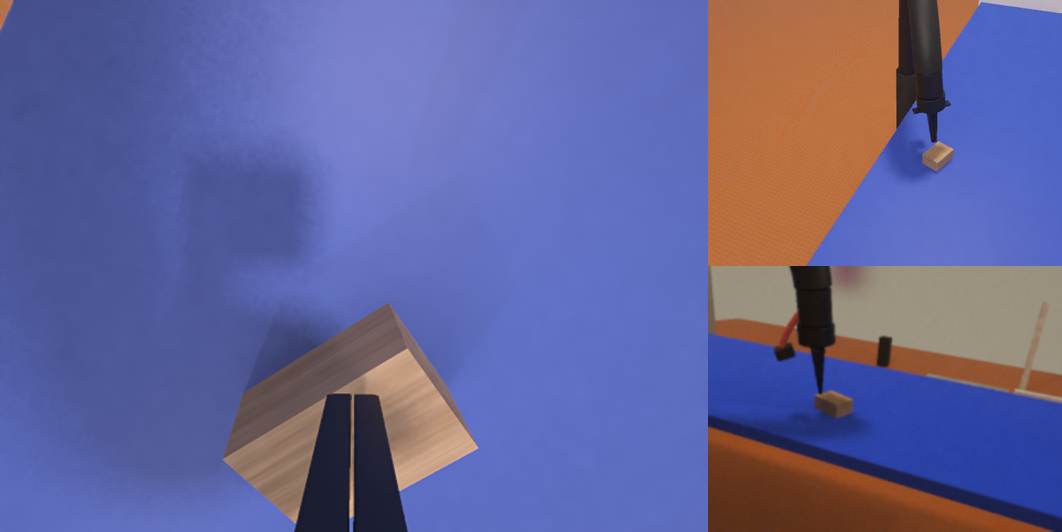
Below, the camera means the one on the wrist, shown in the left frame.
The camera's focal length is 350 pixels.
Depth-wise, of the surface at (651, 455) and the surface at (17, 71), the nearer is the surface at (17, 71).
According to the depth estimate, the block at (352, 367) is 0.117 meters from the camera.
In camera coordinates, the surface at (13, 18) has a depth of 0.099 meters.
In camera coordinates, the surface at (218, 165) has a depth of 0.117 meters.
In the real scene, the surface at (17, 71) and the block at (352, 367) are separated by 0.137 meters, point to point.
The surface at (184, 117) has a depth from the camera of 0.111 meters.
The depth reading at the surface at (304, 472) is 0.123 meters.
